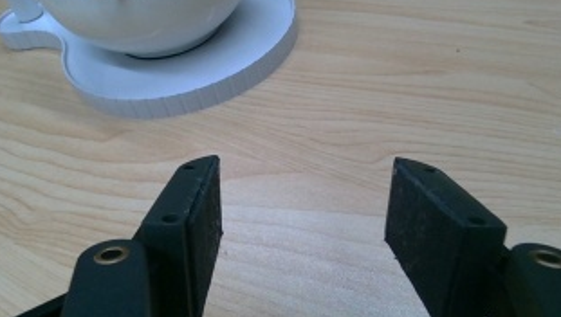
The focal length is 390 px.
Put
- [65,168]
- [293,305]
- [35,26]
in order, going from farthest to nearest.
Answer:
[35,26] > [65,168] > [293,305]

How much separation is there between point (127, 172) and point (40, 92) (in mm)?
118

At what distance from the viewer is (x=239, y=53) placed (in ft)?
0.81

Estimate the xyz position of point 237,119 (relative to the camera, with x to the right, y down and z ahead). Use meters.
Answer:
(-0.025, -0.022, 0.227)

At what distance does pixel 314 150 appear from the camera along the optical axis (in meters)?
0.20

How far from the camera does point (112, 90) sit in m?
0.24

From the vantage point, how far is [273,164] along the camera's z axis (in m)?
0.20

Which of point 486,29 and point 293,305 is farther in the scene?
point 486,29

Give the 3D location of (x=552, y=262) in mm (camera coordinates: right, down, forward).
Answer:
(47, 18, 68)

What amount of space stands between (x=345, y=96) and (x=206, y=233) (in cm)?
15.9

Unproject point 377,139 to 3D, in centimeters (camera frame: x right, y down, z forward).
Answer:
(5.0, -1.0, 20.3)

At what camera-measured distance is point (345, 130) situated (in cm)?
21.0

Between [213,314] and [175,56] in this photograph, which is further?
[175,56]

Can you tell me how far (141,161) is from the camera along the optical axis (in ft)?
0.71

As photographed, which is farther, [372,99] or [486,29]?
[486,29]

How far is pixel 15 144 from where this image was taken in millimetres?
240

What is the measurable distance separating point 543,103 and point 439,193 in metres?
0.16

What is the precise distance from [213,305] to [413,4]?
0.24 meters

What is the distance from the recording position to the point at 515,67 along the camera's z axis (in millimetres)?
226

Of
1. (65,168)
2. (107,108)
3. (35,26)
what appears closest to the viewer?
(65,168)

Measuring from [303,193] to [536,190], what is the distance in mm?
102

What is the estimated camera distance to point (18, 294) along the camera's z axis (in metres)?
0.17

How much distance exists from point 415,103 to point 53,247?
0.657ft
